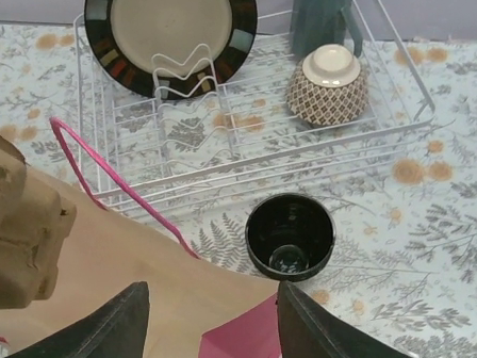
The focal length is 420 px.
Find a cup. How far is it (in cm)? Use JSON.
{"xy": [323, 16], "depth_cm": 55.8}
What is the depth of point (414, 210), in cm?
52.9
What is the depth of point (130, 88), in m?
0.609
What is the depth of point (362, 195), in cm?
54.6
